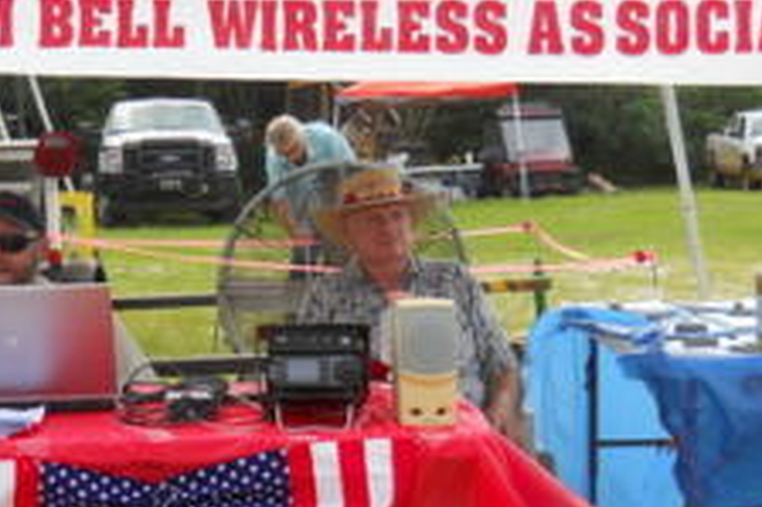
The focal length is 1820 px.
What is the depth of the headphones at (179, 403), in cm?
349.2
